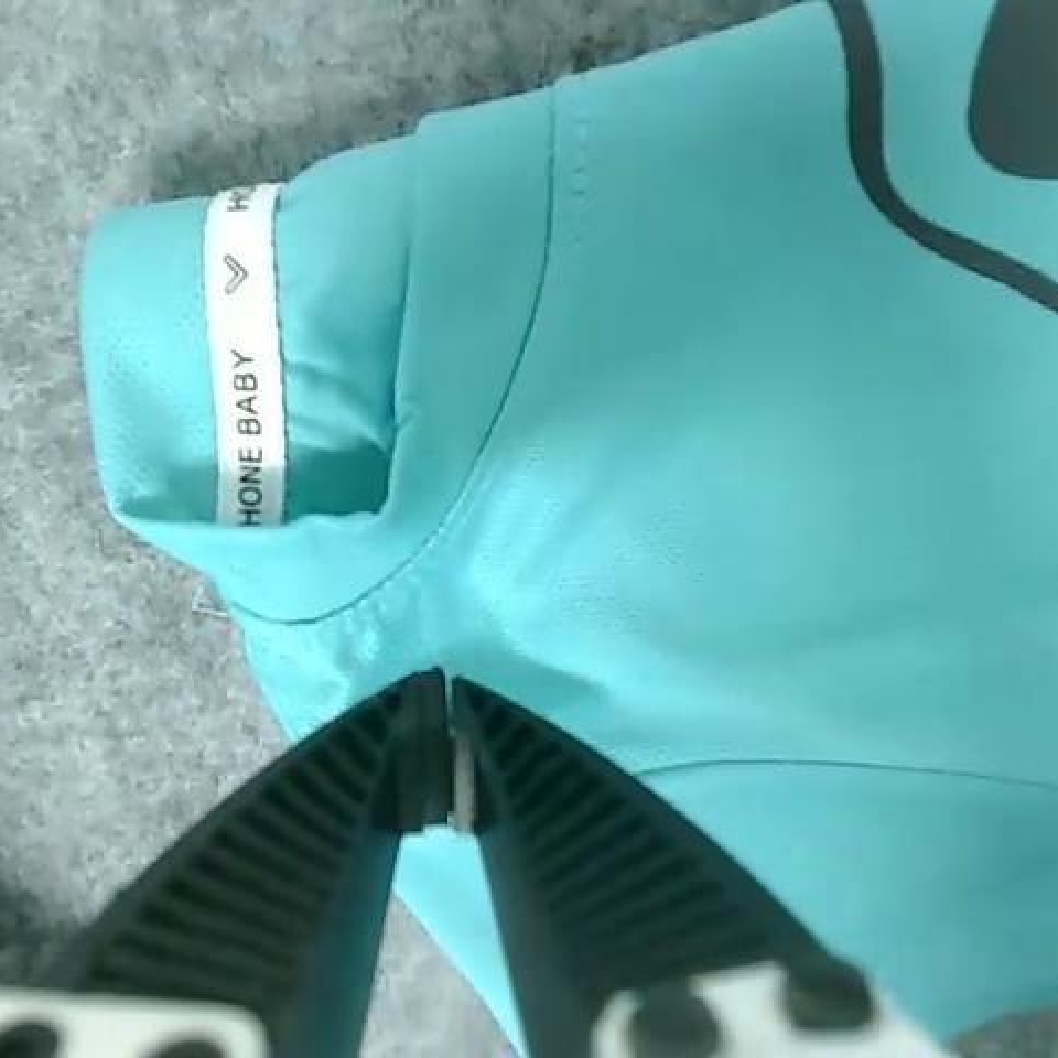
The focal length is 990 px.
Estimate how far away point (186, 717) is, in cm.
19.3
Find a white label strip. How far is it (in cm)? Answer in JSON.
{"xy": [245, 353], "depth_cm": 14.4}
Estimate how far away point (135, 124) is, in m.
0.16
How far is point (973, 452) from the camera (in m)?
0.15
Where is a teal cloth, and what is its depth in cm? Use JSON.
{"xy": [796, 486], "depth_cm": 15.5}
